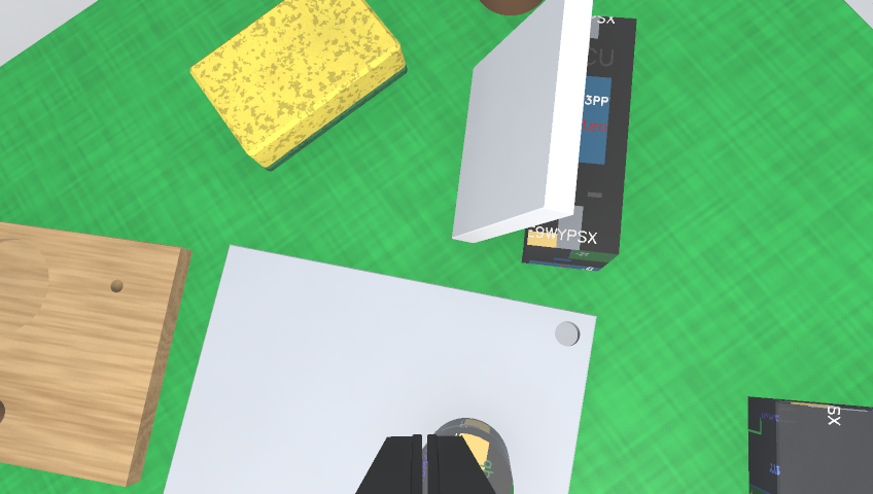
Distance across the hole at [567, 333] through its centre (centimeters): 1.2 cm
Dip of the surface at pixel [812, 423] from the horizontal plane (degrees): 0 degrees
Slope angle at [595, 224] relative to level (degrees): 0 degrees
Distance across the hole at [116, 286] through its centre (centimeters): 0.7 cm
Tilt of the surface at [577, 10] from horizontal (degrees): 27 degrees
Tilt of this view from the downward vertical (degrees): 12 degrees
